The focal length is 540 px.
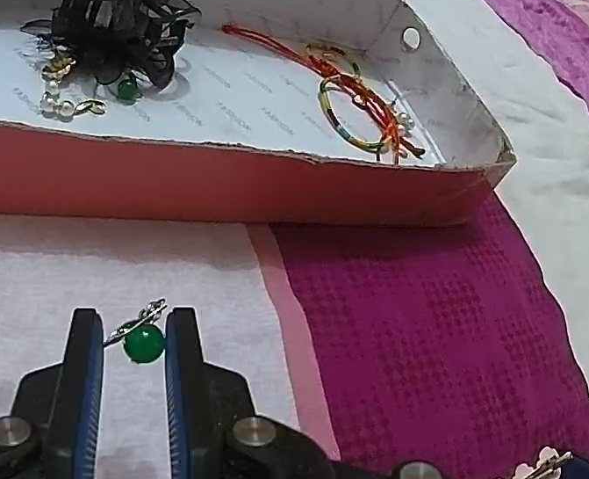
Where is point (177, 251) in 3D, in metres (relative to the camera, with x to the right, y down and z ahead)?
(-0.045, 0.005, 0.204)

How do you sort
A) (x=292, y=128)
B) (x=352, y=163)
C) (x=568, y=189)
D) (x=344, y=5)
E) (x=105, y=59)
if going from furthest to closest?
1. (x=568, y=189)
2. (x=344, y=5)
3. (x=292, y=128)
4. (x=105, y=59)
5. (x=352, y=163)

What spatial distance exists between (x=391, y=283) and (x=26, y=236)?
157mm

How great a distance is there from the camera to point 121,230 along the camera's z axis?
0.198m

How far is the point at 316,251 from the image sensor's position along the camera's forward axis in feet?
0.781

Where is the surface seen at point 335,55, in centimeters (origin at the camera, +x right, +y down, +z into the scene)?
(3.3, -12.5, 36.1)

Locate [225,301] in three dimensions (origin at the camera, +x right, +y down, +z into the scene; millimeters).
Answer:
(-25, 23, 200)

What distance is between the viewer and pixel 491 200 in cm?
33.2

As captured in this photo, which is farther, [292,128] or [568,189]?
[568,189]

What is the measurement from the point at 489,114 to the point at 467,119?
17 millimetres

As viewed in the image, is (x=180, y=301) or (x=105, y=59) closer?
(x=180, y=301)

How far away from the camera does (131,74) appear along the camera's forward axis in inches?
9.83

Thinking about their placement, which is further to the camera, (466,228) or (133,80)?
(466,228)

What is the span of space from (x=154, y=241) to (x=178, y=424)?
0.125 meters

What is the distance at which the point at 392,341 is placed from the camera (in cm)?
22.3

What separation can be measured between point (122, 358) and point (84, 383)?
8.5 centimetres

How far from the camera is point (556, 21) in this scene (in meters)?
0.785

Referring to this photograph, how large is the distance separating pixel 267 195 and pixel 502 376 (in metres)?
0.142

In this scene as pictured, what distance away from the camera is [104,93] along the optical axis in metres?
0.239

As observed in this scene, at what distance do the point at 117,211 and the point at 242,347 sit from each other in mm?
70

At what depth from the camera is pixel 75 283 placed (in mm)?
176

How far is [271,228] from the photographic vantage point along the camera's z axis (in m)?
0.235

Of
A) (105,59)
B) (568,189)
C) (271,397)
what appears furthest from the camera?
(568,189)
